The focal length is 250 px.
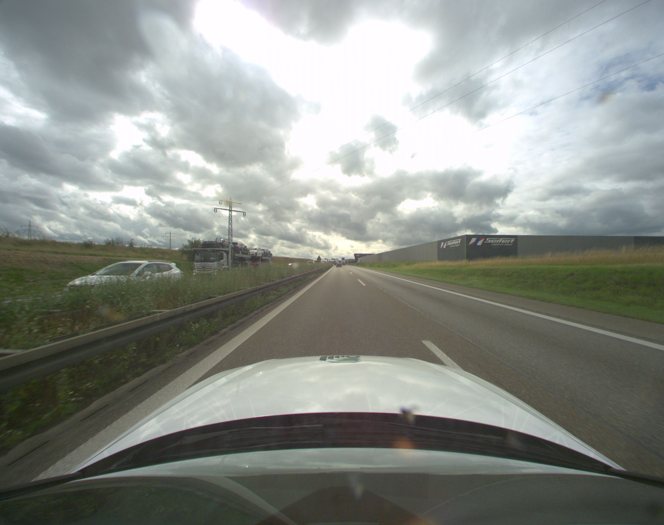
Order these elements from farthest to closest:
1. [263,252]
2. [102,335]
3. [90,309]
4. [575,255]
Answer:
[263,252] > [575,255] > [90,309] > [102,335]

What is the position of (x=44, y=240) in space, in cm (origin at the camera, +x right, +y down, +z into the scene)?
(-2833, -193, 2411)

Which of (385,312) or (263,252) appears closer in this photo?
(385,312)

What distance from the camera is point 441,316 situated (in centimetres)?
687

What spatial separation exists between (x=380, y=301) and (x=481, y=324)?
412 cm

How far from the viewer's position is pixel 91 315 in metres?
3.96

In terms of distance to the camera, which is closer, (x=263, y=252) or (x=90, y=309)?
(x=90, y=309)

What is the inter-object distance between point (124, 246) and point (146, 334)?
3890cm

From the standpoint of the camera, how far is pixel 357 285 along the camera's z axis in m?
16.5

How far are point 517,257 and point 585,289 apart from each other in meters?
12.8

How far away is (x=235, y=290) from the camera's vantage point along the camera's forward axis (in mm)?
7351

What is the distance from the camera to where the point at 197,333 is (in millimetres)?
5014

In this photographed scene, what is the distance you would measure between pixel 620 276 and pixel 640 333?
23.8 ft

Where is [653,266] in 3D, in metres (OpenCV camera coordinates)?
(12.32, 0.20, 9.64)

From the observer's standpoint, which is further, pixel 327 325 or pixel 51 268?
pixel 51 268

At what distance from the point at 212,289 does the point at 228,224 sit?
56843 mm

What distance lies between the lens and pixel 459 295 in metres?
10.9

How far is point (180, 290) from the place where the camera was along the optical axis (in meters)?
6.56

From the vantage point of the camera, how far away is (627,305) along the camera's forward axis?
323 inches

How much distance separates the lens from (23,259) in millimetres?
16550

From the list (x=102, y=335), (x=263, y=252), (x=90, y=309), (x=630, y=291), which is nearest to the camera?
(x=102, y=335)

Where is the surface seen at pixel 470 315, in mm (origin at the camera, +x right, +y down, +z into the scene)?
(3708, 1500, 6872)

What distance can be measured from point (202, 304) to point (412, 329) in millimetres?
4546
